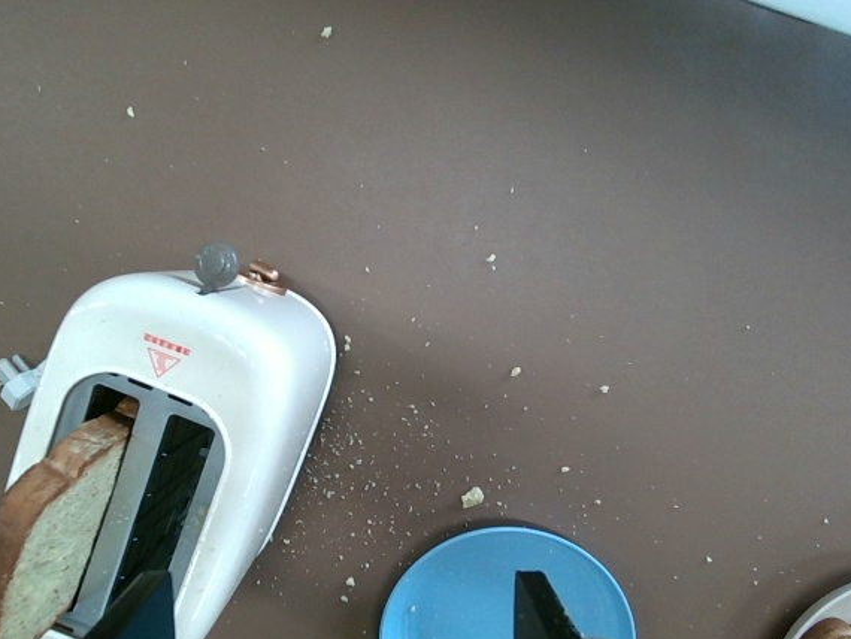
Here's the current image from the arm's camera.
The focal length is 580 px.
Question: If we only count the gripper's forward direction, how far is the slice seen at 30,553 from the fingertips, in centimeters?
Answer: 8 cm

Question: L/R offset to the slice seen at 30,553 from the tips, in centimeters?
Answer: 14 cm to the left

